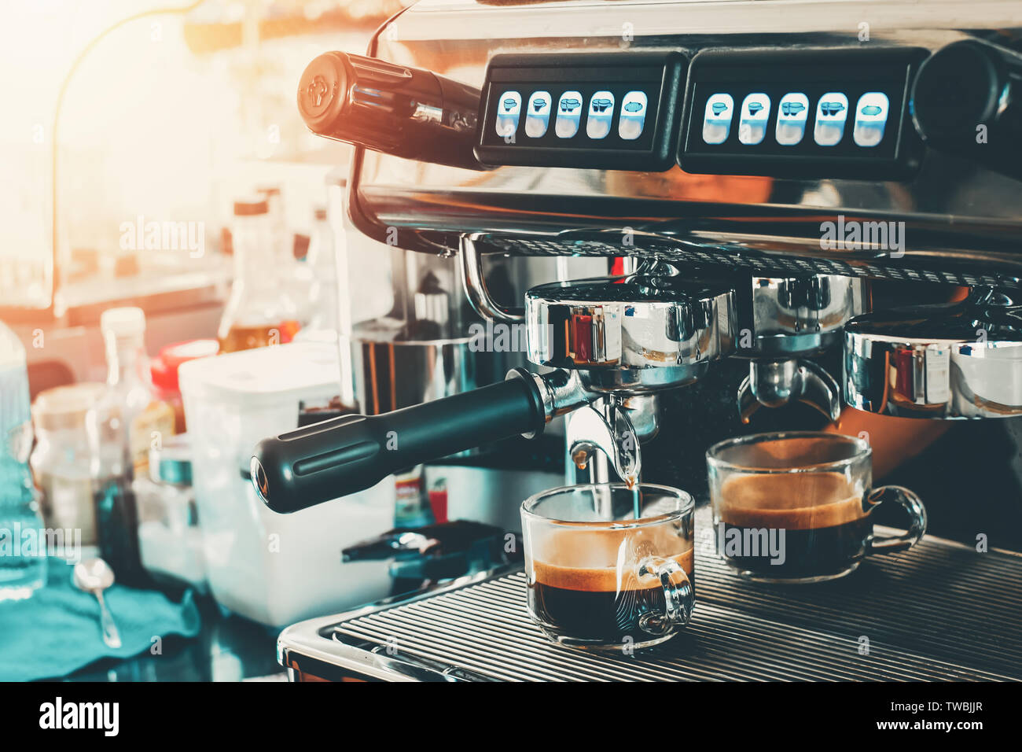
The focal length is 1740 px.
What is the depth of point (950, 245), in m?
0.81
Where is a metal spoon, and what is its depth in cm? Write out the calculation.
Location: (96, 585)
Opposite edges: (87, 558), (115, 646)
Size in pixels = sqrt((115 - 87)**2 + (646 - 558)**2) = 92 px
Physical size ~ 6.6 cm
Depth = focal length * physical size / size in pixels = 1740 * 6.6 / 92 = 124.8 cm
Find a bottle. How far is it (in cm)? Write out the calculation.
Location: (122, 439)
Opposite edges: (118, 580), (126, 308)
Size in pixels = sqrt((126 - 118)**2 + (580 - 308)**2) = 272 px
Physical size ~ 20.4 cm
Depth = focal length * physical size / size in pixels = 1740 * 20.4 / 272 = 130.5 cm
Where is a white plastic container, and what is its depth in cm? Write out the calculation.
Location: (233, 509)
Opposite edges: (235, 353), (309, 617)
Size in pixels = sqrt((309 - 235)**2 + (617 - 353)**2) = 274 px
Physical size ~ 18.6 cm
Depth = focal length * physical size / size in pixels = 1740 * 18.6 / 274 = 118.1 cm
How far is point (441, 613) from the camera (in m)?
0.97
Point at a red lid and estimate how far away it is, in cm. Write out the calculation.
Location: (176, 359)
Opposite edges: (152, 380), (215, 340)
Size in pixels = sqrt((215 - 152)**2 + (380 - 340)**2) = 75 px
Physical size ~ 6.0 cm
Depth = focal length * physical size / size in pixels = 1740 * 6.0 / 75 = 139.2 cm
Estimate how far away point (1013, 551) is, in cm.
101.6
